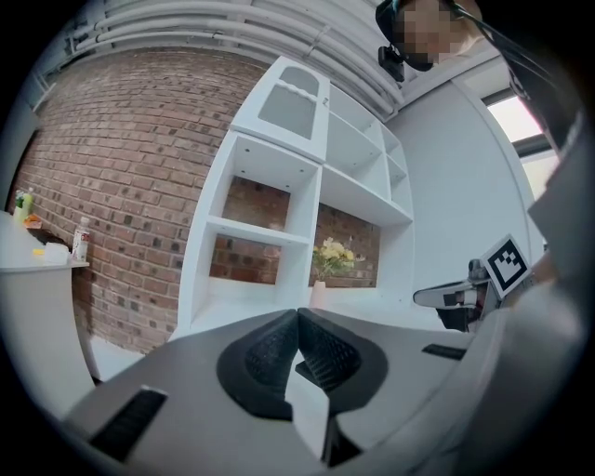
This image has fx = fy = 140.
1. In this image, which is closer: point (294,126) or point (326,355)?
Point (326,355)
2. Which is at a greater distance from the camera, point (391,130) or point (322,161)?
Point (391,130)
3. ok so point (298,210) and point (379,178), which one is further away from the camera in this shot
Point (379,178)
4. From this vantage point, how far off is point (369,249) (cm)?
Approx. 95.3 cm
